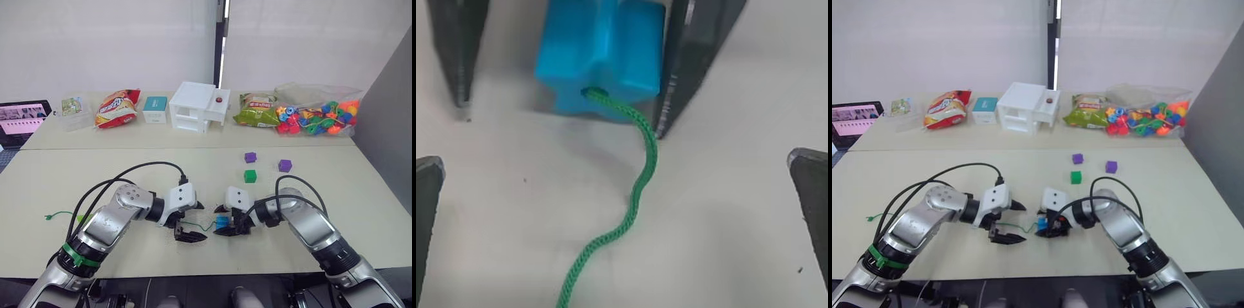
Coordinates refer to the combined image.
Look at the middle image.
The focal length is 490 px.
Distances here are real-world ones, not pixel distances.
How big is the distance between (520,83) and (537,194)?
34 mm

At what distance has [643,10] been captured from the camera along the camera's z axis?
0.129 metres

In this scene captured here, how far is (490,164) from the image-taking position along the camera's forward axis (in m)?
0.127

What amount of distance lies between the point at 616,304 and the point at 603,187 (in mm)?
29

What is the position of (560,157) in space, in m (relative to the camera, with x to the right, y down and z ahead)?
(-0.017, 0.001, 0.131)

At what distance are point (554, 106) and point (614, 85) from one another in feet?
0.078

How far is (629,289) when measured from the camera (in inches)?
4.70

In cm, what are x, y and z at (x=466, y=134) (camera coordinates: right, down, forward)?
(-4.3, -0.5, 13.0)

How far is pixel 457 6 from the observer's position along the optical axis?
11.3 centimetres

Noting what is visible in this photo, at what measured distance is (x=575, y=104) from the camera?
132mm

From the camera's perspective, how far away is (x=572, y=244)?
122 millimetres

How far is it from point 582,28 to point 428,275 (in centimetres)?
7.1

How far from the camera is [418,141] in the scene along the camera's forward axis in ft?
0.416

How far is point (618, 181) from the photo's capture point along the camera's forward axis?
13.1 cm
